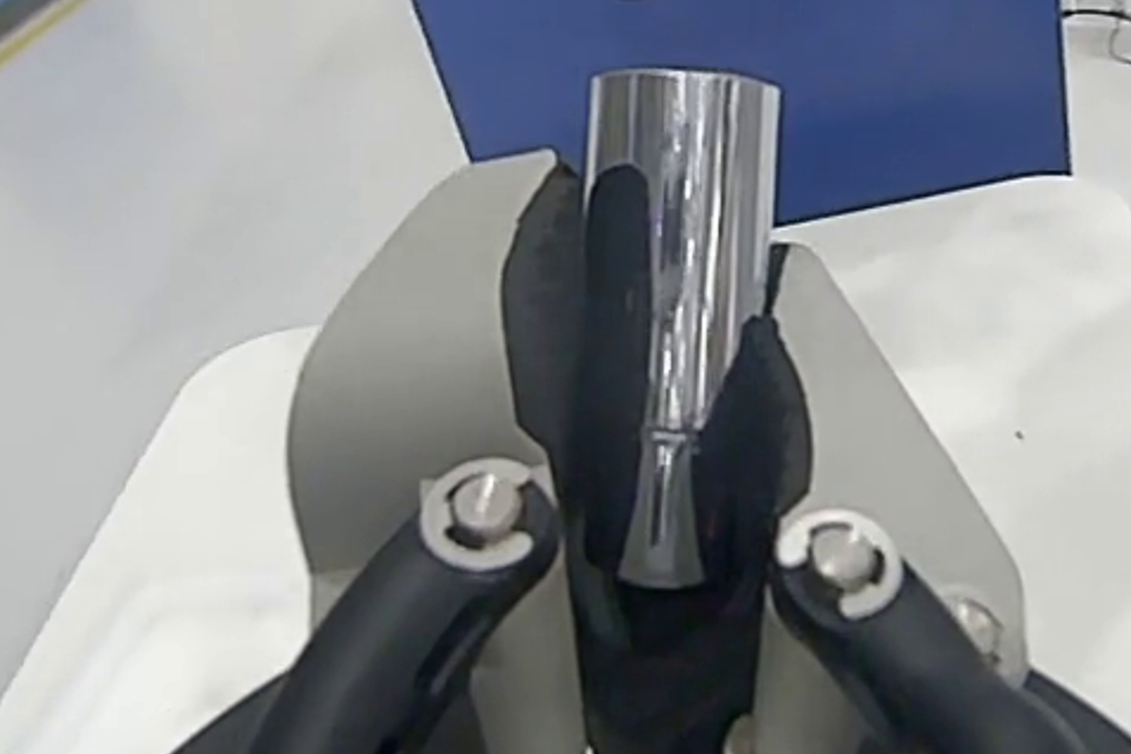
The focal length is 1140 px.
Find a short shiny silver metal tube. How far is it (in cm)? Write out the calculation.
Location: (681, 148)
Opposite edges: (662, 587), (686, 73)
Apparent size = √((686 − 662)² + (587 − 73)²) = 515 px
Physical size ≈ 5.1 cm
Depth = focal length × physical size / apparent size = 1140 × 5.1 / 515 = 11.3 cm
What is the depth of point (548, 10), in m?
0.729
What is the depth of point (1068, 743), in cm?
7.6
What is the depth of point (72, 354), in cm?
211.6
